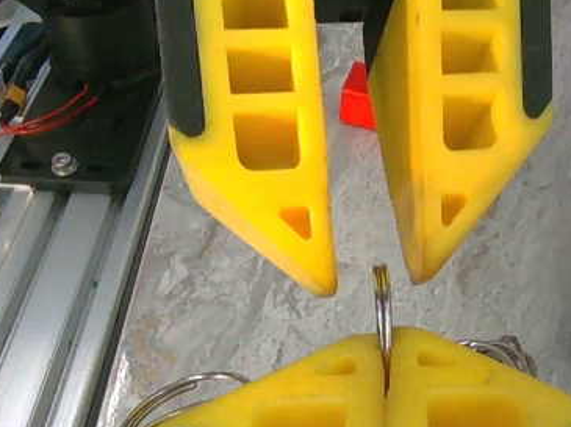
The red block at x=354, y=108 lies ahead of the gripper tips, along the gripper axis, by 28.3 cm.
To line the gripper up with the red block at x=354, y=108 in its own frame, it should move 1.5 cm to the left and 7.8 cm down.
